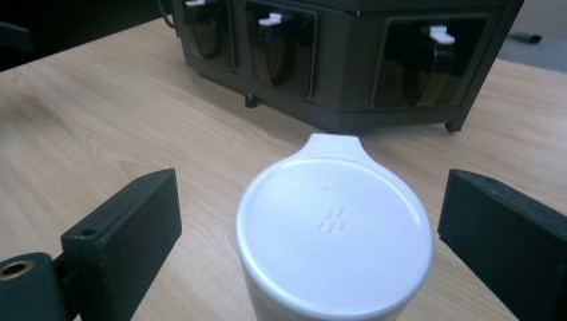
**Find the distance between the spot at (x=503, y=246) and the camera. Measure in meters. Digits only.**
0.074

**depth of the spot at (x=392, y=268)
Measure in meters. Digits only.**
0.080

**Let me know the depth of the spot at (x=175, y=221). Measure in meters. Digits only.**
0.094

